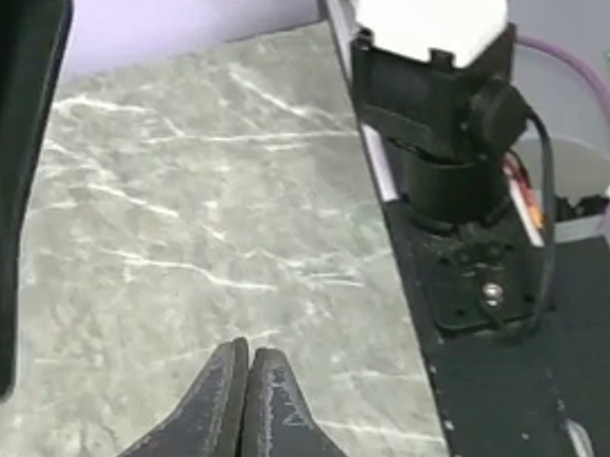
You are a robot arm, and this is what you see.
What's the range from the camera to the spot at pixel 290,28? It's 80.9 cm away.
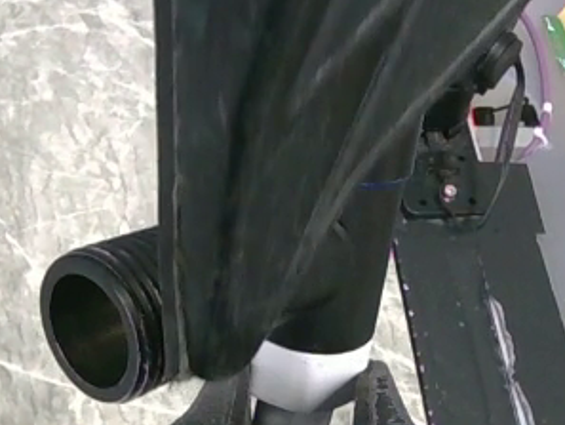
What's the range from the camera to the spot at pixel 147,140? It's 57.1 cm away.
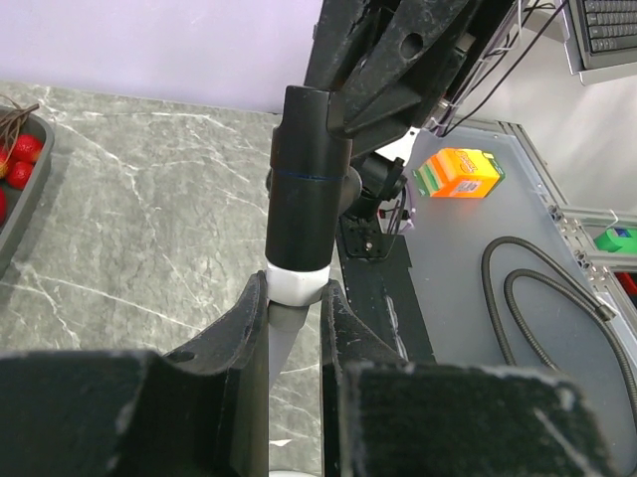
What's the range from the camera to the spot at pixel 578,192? It's 136.6 cm away.
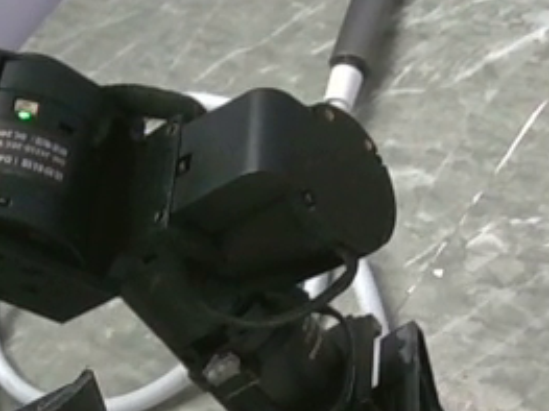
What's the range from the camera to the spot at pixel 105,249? It's 28.1 cm away.
